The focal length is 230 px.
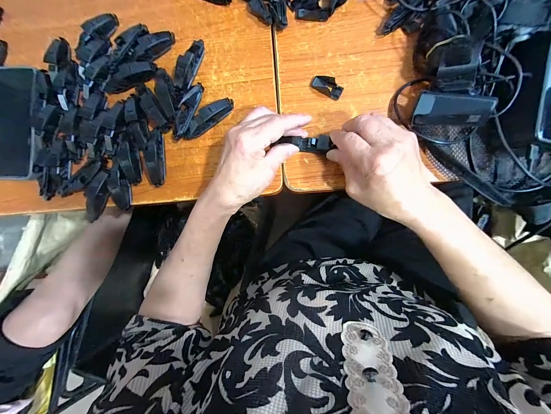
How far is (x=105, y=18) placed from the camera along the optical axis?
340 mm

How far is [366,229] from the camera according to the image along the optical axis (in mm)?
401

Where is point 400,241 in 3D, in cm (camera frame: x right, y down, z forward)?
(20.7, 5.7, 38.2)

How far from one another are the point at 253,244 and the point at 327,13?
56.4 centimetres

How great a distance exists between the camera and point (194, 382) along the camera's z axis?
0.679ft

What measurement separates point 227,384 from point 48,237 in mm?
631

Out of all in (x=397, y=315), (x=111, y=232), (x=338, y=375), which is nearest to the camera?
(x=338, y=375)

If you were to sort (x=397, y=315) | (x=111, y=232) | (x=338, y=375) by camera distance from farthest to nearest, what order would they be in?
(x=111, y=232) → (x=397, y=315) → (x=338, y=375)

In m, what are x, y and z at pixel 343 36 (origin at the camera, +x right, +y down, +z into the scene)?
(0.092, -0.231, 0.316)

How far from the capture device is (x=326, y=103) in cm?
31.3

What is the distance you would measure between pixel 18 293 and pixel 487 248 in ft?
2.679

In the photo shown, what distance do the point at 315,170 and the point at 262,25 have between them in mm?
219

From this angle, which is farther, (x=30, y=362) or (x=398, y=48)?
(x=30, y=362)

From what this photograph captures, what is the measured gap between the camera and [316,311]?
0.769ft

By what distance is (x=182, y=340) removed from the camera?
0.863 ft

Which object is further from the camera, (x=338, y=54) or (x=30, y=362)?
(x=30, y=362)

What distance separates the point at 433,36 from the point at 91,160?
475mm

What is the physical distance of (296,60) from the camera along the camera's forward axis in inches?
12.53

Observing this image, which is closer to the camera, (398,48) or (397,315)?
(397,315)

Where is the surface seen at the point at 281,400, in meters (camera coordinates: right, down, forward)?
(0.005, 0.141, 0.169)

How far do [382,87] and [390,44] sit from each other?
61 mm

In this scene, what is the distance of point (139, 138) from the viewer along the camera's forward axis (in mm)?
324

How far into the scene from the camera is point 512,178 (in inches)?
11.19
